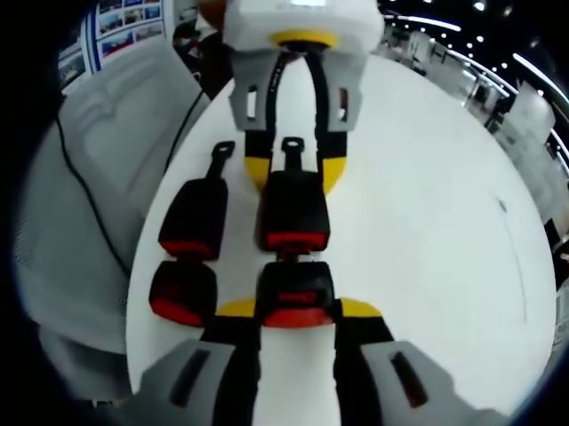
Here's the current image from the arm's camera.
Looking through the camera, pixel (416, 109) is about 35.2 cm away.
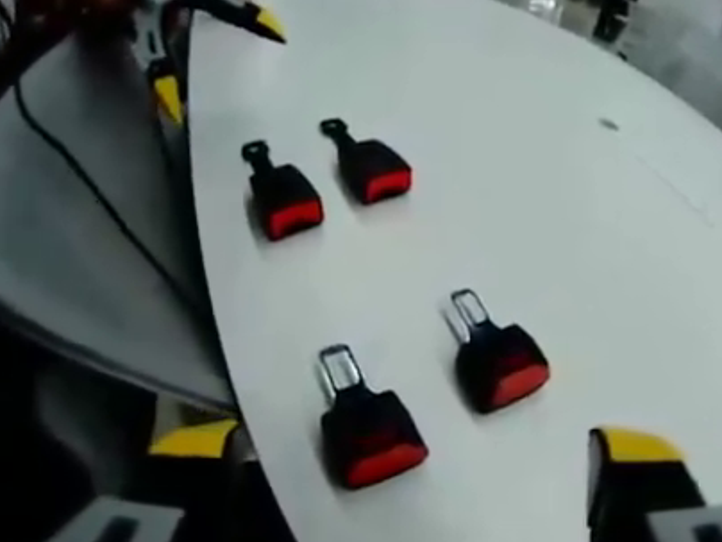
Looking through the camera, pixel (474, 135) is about 42.3 cm away.
